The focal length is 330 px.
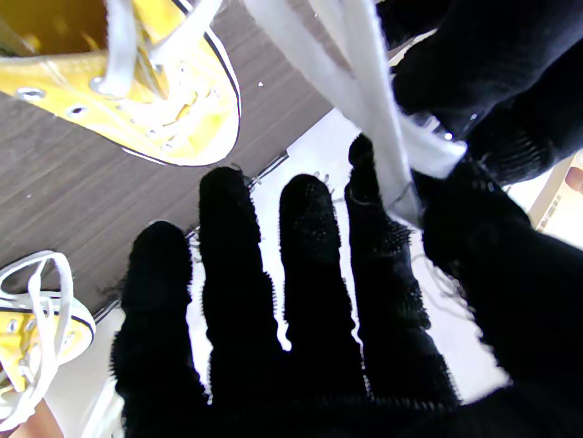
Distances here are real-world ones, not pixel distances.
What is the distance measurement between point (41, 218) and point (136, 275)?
0.197 metres

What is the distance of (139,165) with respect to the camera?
11.15 inches

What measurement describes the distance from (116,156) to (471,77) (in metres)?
0.248

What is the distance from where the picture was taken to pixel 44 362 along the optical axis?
24.5 cm

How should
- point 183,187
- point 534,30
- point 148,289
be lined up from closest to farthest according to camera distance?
point 534,30 < point 148,289 < point 183,187

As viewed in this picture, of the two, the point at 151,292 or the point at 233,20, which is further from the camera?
the point at 233,20

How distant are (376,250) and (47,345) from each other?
274 millimetres

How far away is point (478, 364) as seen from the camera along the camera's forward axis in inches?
17.32

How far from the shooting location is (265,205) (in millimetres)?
518

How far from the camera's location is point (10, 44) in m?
0.112

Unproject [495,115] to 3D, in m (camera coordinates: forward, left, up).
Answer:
(0.085, -0.053, 0.027)

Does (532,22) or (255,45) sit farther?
(255,45)

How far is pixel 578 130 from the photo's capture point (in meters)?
0.077

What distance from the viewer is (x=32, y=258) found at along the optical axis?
0.844 ft

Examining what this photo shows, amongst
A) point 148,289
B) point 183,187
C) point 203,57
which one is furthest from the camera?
point 183,187

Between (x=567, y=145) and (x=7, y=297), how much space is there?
0.343 meters

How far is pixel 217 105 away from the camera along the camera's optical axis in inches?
8.02

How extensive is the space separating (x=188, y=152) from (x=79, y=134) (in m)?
0.066

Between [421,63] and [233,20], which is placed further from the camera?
[233,20]

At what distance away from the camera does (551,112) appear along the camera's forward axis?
78 millimetres

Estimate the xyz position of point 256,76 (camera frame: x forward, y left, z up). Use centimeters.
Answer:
(32.4, 3.3, 13.8)

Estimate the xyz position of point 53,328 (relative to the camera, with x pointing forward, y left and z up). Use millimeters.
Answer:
(266, 190, -87)
